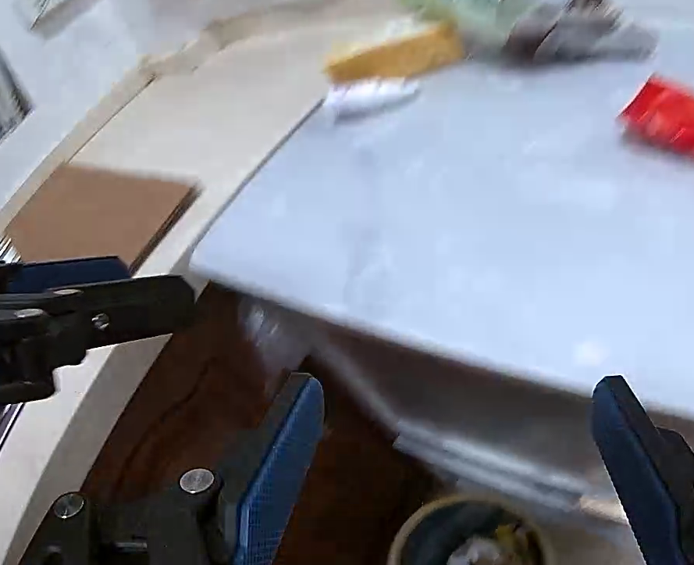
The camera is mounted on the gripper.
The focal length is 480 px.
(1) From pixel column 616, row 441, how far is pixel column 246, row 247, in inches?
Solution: 11 in
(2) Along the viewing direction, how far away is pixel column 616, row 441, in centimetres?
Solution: 9 cm
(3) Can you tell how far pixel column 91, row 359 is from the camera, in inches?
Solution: 13 in
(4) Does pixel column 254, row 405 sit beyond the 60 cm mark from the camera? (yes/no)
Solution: no
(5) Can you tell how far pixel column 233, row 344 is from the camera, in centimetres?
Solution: 43 cm
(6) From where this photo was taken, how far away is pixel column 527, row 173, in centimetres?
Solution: 27 cm
